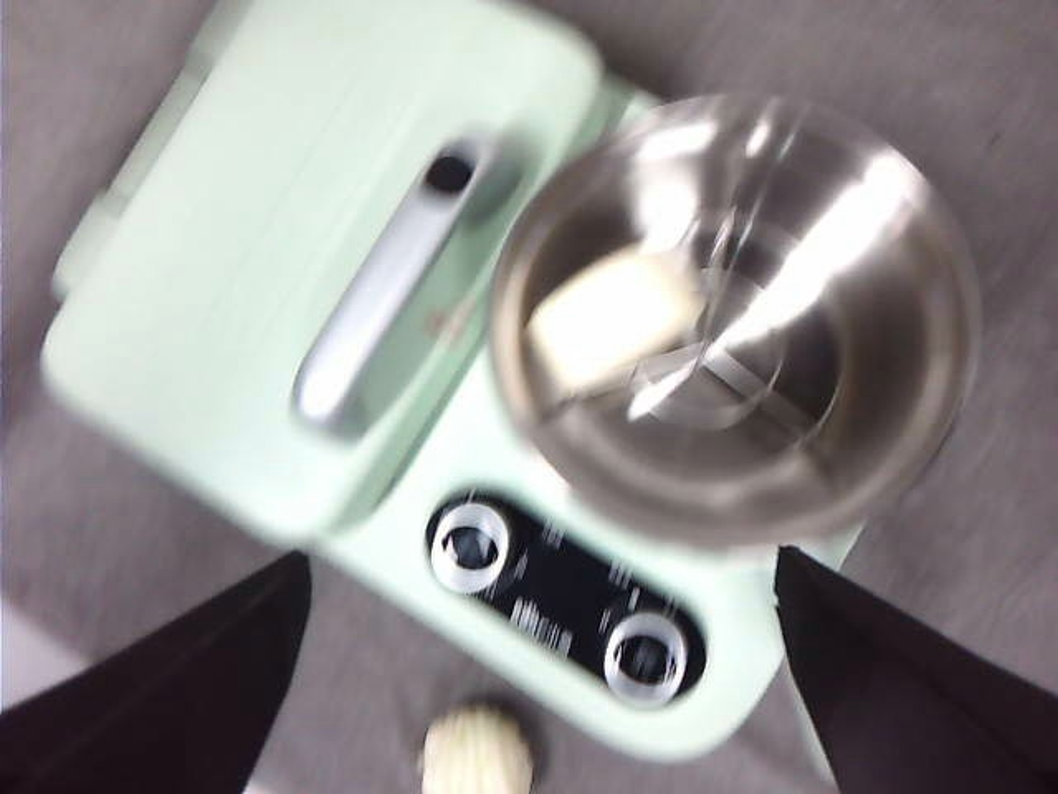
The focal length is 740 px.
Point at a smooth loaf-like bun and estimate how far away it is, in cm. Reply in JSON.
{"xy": [612, 316], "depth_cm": 25.5}
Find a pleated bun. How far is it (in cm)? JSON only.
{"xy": [476, 753], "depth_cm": 35.1}
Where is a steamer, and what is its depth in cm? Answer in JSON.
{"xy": [860, 416], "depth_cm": 25.2}
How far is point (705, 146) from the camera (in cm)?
24.5
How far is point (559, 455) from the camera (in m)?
0.254
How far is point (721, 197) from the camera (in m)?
0.260
